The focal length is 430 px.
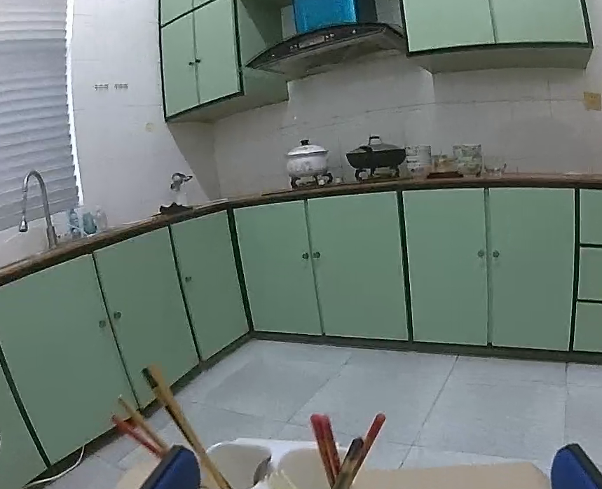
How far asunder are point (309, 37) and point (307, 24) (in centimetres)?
23.2

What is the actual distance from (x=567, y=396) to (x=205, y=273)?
1724 millimetres

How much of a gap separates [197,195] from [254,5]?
1258mm

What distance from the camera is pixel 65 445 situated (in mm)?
1355

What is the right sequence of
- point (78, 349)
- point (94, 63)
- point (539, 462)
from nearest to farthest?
point (539, 462)
point (78, 349)
point (94, 63)

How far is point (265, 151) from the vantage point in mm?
2742

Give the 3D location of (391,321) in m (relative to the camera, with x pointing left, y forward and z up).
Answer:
(-0.417, 1.937, -0.353)

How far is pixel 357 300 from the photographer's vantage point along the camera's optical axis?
2004 millimetres

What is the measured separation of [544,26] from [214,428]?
2.075m

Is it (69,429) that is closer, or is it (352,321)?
(69,429)

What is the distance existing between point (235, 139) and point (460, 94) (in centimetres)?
147.6

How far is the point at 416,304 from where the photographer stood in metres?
1.852

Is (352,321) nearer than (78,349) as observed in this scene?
No

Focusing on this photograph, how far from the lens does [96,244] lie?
156.9 cm

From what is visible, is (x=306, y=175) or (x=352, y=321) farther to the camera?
(x=306, y=175)

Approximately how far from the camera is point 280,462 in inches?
13.59

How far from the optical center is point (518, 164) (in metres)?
1.958

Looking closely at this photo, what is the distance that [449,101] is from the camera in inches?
82.22

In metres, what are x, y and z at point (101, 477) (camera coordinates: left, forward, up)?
(0.776, 1.288, -0.790)

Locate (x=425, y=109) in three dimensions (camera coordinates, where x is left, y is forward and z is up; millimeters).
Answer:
(-626, 2163, 742)

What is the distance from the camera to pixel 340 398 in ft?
5.259

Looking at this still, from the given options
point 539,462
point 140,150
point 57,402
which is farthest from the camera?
point 140,150

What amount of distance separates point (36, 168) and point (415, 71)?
1994 millimetres
